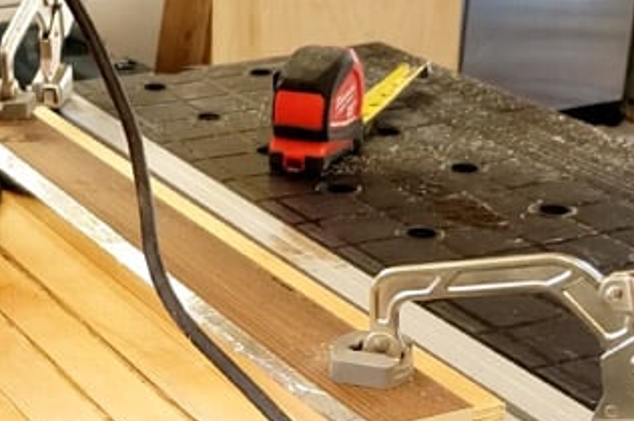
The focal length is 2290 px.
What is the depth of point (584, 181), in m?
1.725
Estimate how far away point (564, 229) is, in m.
1.627
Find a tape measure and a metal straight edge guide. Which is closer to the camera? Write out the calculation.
Tape measure: at (326, 107), depth ≈ 171.7 cm
Metal straight edge guide: at (446, 343), depth ≈ 147.3 cm
Compare the depths: 147.3 < 171.7
Answer: metal straight edge guide
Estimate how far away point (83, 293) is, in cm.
153.0
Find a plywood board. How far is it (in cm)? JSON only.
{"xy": [115, 361], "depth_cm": 143.4}
